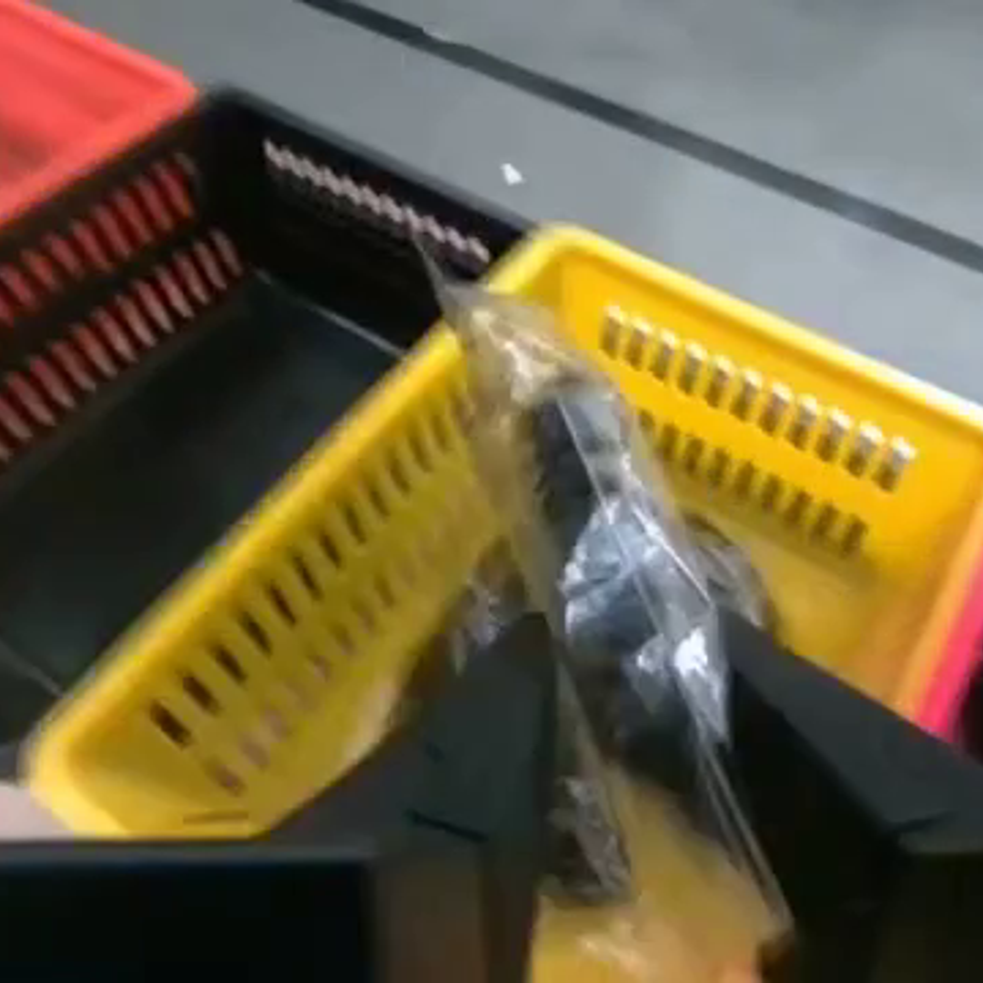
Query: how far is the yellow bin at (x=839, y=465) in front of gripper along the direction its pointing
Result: ~9.0 cm
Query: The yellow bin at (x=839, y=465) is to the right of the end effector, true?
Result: yes
